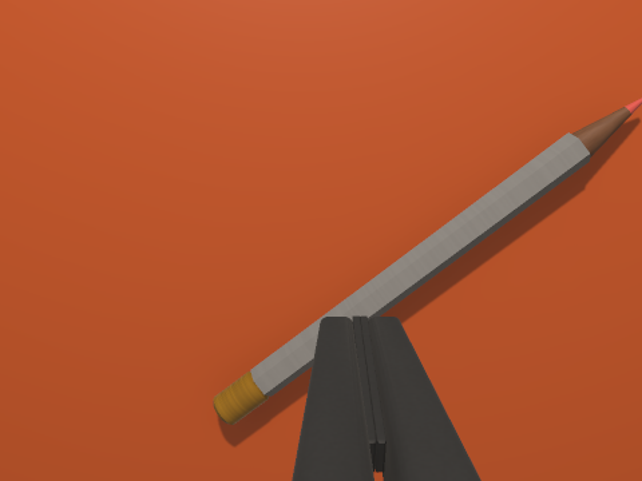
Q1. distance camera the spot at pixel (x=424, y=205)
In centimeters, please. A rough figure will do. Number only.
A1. 19

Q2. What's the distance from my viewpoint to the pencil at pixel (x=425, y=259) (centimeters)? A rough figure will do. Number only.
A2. 18

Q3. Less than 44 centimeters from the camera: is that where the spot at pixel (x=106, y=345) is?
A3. Yes.

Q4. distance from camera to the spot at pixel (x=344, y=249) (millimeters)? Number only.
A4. 190

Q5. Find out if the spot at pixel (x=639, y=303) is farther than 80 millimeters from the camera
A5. Yes.

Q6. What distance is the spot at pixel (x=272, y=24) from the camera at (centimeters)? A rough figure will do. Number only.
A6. 19

